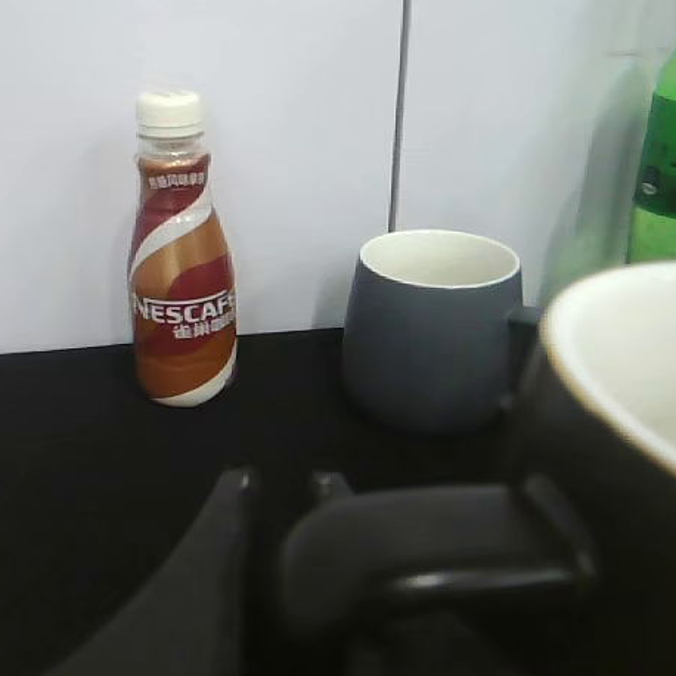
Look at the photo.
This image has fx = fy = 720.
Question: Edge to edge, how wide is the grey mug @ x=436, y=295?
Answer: My estimate is 8.1 cm.

